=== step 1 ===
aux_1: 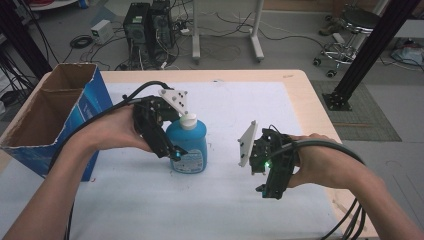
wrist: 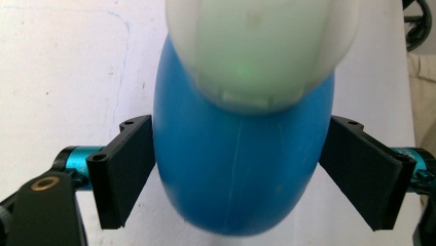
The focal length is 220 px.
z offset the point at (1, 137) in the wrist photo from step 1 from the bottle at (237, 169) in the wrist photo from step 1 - 148 mm
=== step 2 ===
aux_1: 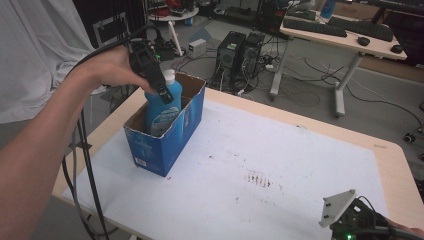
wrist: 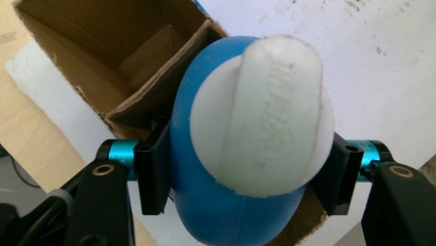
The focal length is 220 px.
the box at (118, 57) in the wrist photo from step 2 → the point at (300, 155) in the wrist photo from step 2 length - 290 mm
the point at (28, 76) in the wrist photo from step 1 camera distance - 242 mm
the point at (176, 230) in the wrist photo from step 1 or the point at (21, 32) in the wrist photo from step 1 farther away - the point at (21, 32) in the wrist photo from step 1
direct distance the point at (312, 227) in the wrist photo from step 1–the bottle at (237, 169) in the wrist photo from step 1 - 167 mm
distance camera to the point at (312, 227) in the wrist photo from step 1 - 204 mm
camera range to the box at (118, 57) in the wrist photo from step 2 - 290 mm
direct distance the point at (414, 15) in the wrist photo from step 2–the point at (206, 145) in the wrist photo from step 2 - 400 mm
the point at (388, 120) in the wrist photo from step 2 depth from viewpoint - 312 mm
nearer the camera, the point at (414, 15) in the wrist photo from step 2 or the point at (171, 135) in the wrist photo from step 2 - the point at (171, 135) in the wrist photo from step 2
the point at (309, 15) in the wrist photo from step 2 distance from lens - 311 mm
